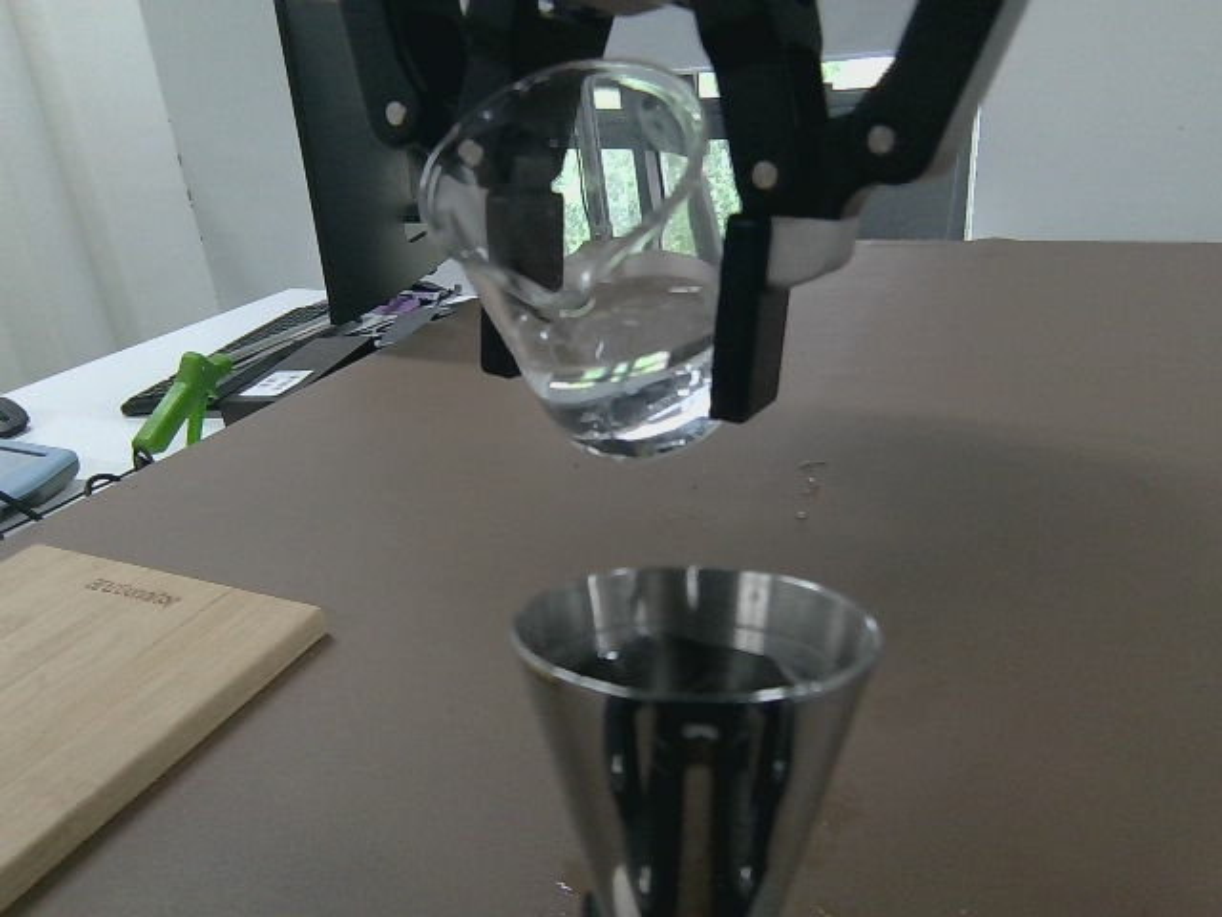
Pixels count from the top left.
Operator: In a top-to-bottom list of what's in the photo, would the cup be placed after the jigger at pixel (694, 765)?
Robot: no
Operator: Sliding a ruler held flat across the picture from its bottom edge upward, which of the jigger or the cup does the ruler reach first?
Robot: the jigger
